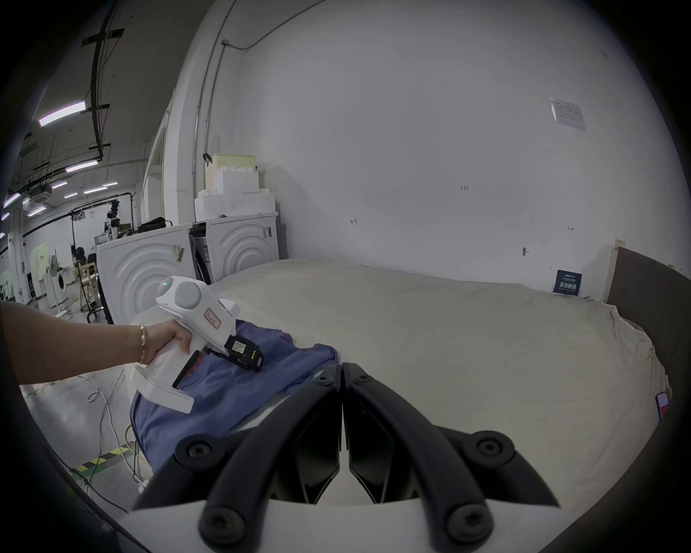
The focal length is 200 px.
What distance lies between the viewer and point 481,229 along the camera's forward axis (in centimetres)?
86.2

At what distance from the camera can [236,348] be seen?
31.9 cm

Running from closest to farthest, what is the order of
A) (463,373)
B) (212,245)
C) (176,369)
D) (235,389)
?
(176,369) < (235,389) < (463,373) < (212,245)

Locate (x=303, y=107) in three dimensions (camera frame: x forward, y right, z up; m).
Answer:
(1.179, -0.319, 1.276)

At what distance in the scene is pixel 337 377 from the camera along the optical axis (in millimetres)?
91

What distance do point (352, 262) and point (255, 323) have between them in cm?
85.9

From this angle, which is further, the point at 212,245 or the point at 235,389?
the point at 212,245

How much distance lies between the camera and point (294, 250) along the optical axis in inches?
62.57

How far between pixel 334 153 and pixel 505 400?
4.687ft

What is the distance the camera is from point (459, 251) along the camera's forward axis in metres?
0.95

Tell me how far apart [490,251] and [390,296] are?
61.0 cm

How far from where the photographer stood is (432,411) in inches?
10.96

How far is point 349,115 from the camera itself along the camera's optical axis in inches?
40.81

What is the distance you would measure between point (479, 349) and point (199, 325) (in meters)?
0.58

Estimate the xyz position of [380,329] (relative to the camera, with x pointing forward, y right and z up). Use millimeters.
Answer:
(538, 95, -141)

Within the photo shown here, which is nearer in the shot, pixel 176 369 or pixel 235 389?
pixel 176 369

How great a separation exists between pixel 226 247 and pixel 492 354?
4.441ft

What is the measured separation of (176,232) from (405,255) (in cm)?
127.6

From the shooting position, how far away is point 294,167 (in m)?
1.38

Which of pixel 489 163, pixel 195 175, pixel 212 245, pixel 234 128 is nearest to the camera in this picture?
pixel 489 163

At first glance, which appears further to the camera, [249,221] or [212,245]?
[249,221]

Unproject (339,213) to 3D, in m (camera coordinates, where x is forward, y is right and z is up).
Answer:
(1.282, -0.041, 0.412)

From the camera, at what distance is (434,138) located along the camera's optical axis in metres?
0.84
